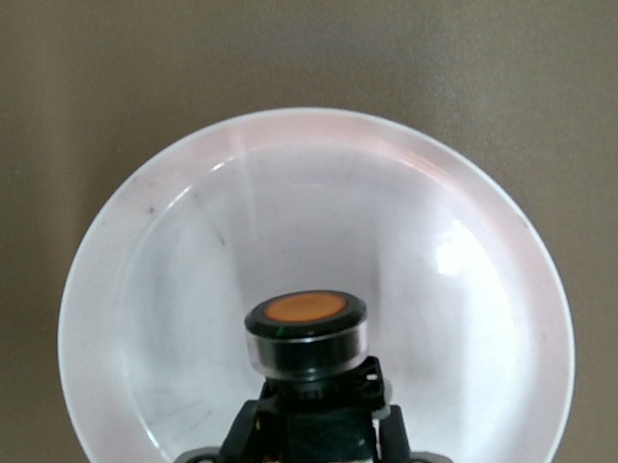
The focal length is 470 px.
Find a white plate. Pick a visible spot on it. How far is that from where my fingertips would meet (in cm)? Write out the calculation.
Where the fingertips would meet: at (326, 431), depth ≈ 16.4 cm
White plate: at (269, 203), depth ≈ 17.2 cm
Ahead = object depth − fingertip depth = 17.2 − 16.4 = 0.8 cm
Right of the fingertips ≈ -2.1 cm
Down from the fingertips ≈ -8.0 cm
Straight-line distance = √(ahead² + right² + down²) = √(0.8² + (-2.1)² + (-8.0)²) = 8.3 cm
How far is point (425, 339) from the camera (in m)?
0.181
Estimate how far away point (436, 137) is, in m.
0.171
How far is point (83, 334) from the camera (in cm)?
17.4
